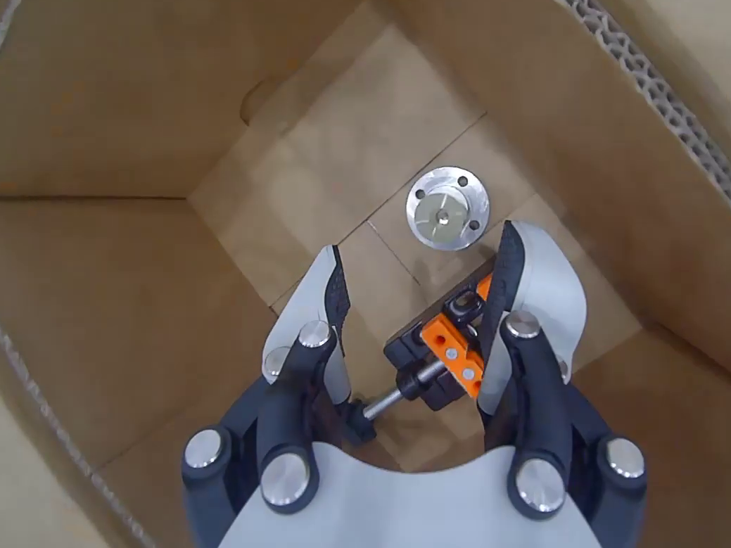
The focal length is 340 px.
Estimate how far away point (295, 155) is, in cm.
25.8
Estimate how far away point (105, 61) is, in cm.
14.7
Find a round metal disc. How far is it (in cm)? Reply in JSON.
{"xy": [448, 207], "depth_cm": 22.6}
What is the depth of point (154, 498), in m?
0.146
